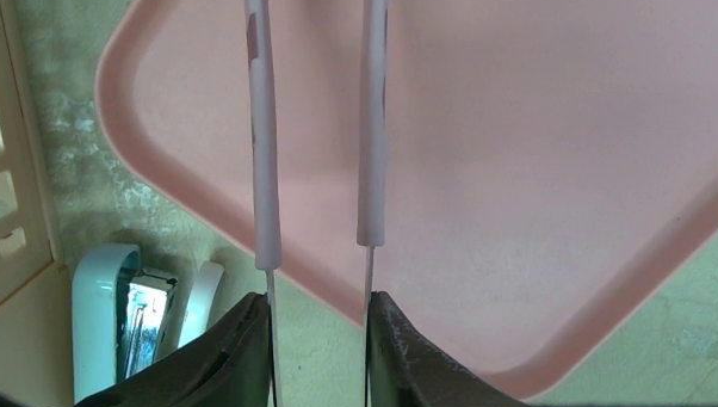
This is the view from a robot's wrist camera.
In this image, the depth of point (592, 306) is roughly 22 centimeters.
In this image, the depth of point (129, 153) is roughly 18 centimeters.
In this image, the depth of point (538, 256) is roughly 21 centimeters.
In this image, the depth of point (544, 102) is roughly 19 centimeters.
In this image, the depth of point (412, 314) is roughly 22 centimeters.
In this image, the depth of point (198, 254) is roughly 20 centimeters.
